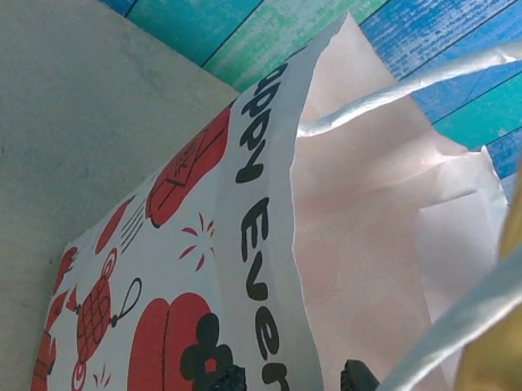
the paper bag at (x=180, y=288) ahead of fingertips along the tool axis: 6.4 centimetres.
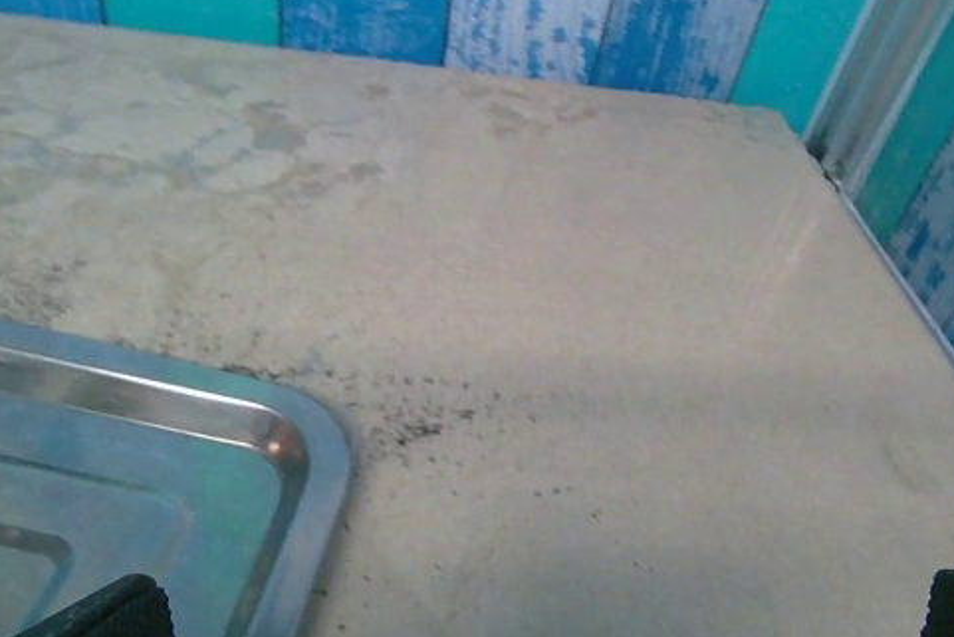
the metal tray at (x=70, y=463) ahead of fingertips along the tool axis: 11.6 centimetres.
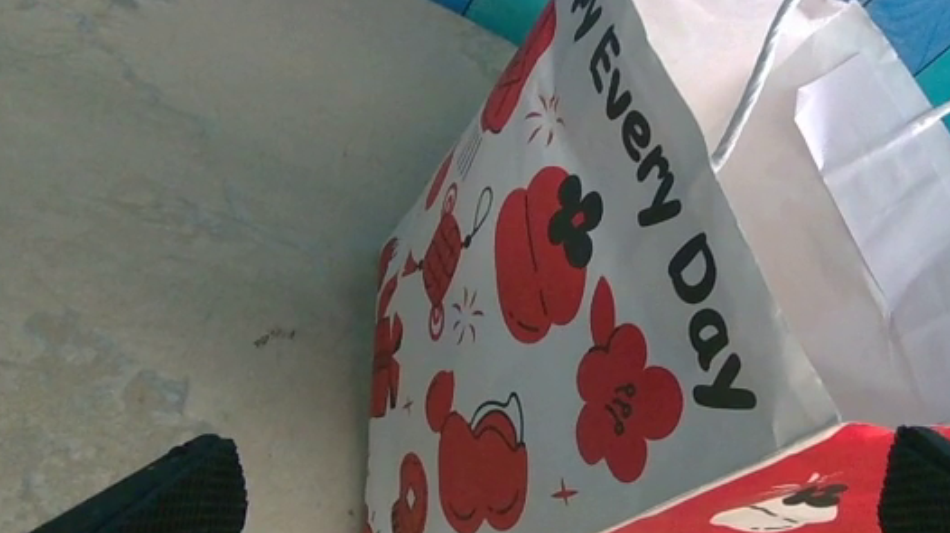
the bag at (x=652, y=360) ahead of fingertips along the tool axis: 7.2 centimetres.
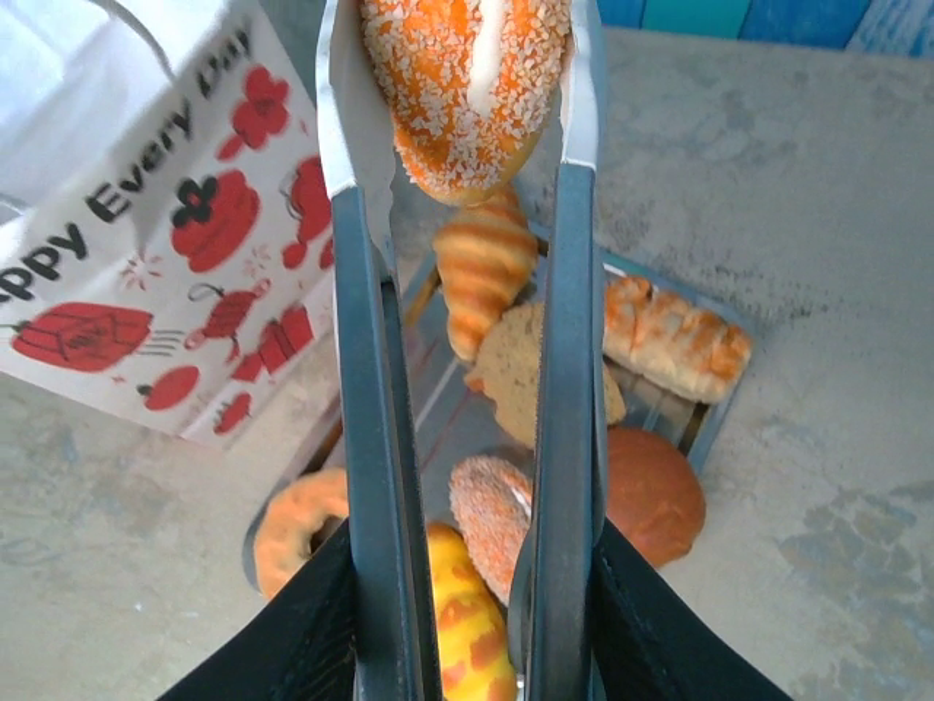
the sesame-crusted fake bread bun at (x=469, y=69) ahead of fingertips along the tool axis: 8.0 centimetres.
